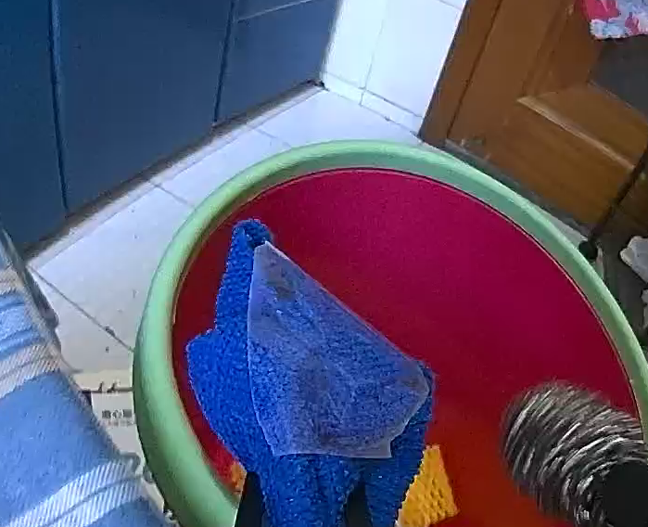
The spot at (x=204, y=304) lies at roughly 23.8 cm from the camera.
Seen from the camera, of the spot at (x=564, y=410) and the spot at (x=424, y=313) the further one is the spot at (x=424, y=313).
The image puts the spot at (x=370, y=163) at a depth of 29.8 cm.
